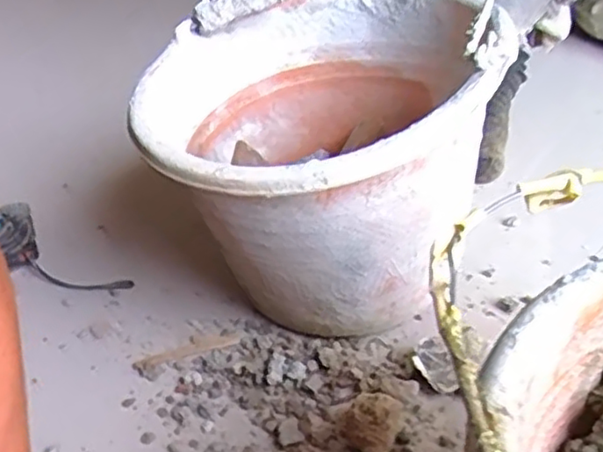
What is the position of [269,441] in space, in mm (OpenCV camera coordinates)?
(-22, 148, 474)

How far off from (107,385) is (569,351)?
13.59 inches

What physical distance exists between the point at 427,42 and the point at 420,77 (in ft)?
0.098

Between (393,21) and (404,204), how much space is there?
0.748 ft

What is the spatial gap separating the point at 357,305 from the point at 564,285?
0.211m

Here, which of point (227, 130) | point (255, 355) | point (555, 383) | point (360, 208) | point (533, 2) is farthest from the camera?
point (533, 2)

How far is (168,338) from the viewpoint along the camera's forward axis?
55.2cm

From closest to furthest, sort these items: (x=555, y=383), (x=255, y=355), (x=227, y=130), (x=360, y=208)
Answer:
(x=555, y=383)
(x=360, y=208)
(x=255, y=355)
(x=227, y=130)

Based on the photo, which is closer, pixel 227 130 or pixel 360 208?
pixel 360 208

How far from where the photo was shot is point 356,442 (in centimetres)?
45.1

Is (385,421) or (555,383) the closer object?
(555,383)

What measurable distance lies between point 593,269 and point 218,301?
0.347 metres

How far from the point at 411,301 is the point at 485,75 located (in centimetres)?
17.3

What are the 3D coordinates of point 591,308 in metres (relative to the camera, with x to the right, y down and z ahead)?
(0.128, 0.036, 0.310)

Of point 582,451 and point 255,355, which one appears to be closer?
point 582,451

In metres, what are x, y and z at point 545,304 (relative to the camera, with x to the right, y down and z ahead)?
(0.104, 0.033, 0.298)

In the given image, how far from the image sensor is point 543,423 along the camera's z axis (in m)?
0.312

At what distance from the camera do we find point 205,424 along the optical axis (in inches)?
19.05

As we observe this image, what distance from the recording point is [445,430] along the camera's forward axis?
47.7 centimetres

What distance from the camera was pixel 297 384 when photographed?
508 mm

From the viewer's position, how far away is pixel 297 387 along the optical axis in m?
0.507

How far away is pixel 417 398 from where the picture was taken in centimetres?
49.6

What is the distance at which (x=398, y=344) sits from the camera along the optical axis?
53.3cm
